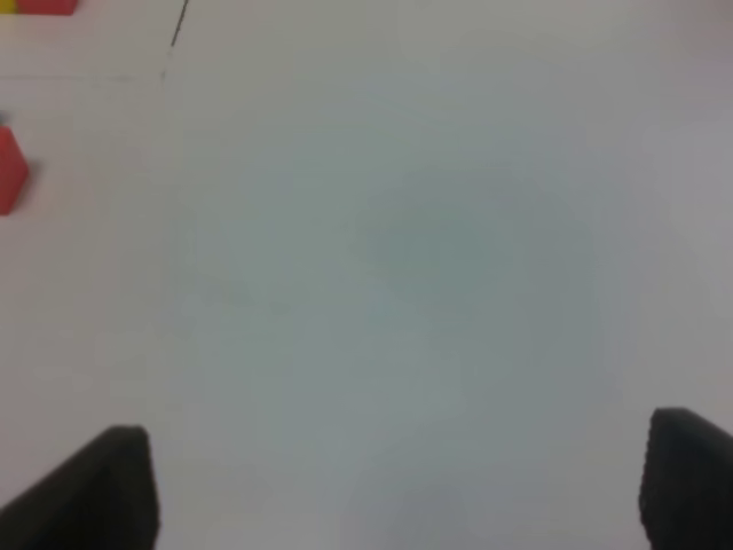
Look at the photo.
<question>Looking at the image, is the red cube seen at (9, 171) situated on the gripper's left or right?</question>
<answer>left</answer>
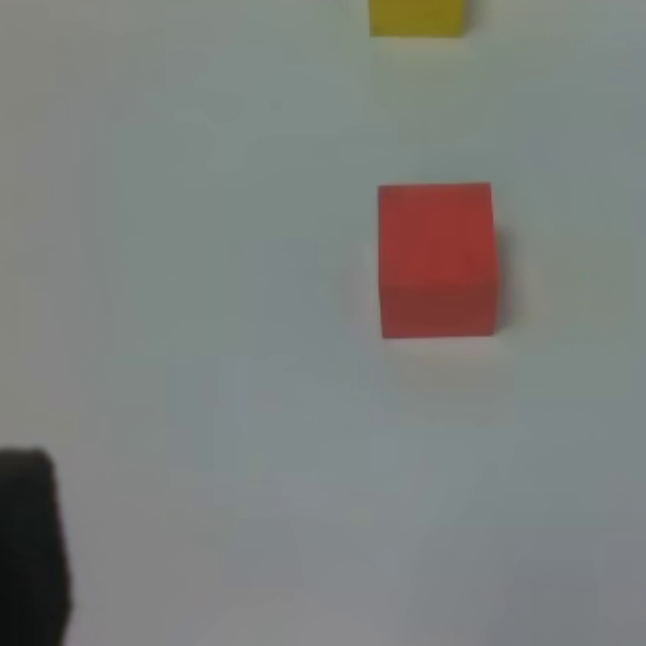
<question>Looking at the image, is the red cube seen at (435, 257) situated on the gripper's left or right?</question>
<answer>right</answer>
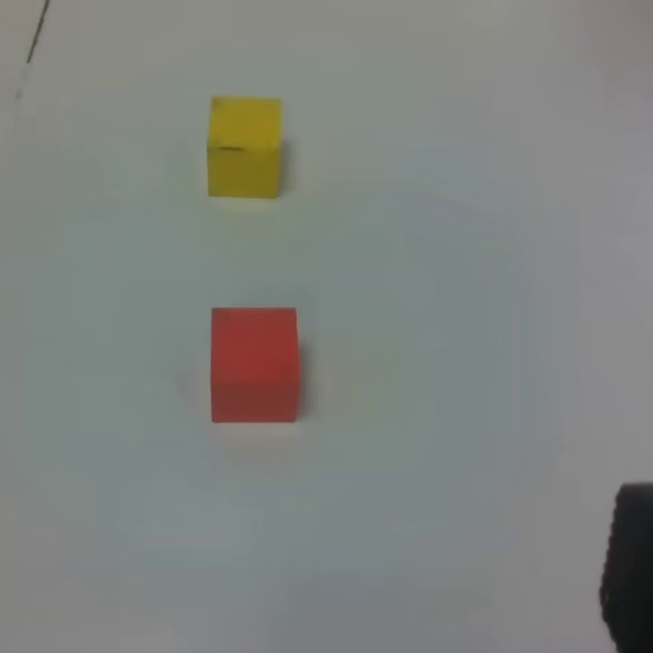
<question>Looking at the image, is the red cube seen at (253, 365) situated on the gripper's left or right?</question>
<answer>right</answer>
